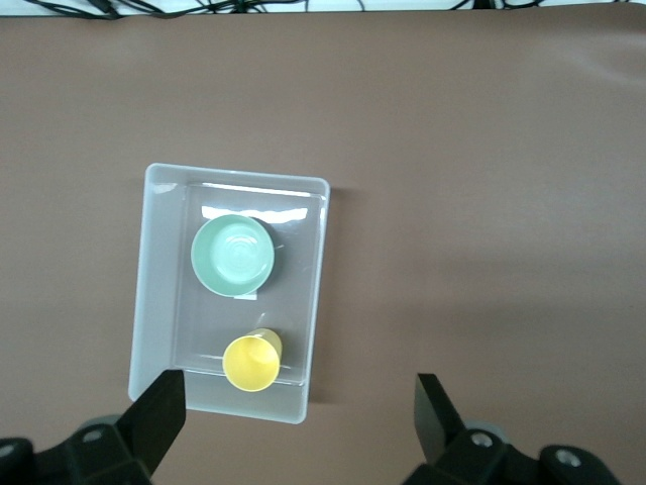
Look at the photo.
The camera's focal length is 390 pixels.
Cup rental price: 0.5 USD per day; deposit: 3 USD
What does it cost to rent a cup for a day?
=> Renting a cup costs 0.5 USD per day.
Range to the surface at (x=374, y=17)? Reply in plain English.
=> Seen from the camera, the surface at (x=374, y=17) lies at a depth of 589 millimetres.
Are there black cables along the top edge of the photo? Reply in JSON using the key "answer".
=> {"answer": "yes"}
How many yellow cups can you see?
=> Just one yellow cup.
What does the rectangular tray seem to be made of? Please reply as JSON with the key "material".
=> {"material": "plastic"}
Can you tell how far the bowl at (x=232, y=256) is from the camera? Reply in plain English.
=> The camera is separated from the bowl at (x=232, y=256) by 613 millimetres.
